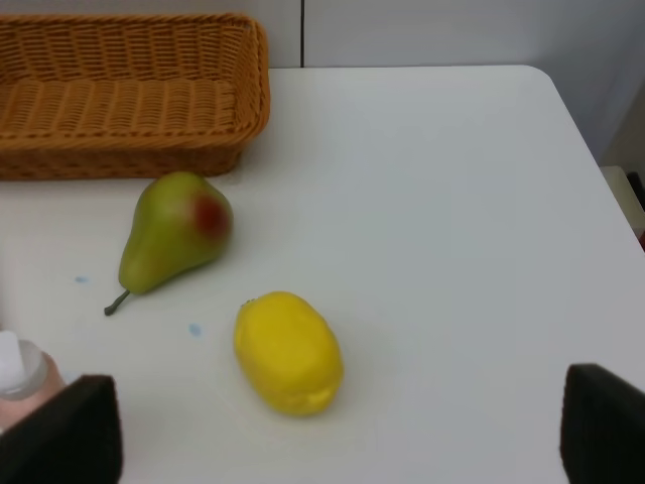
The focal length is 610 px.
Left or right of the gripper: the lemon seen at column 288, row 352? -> Left!
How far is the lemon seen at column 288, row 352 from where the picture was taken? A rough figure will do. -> Approximately 14 inches.
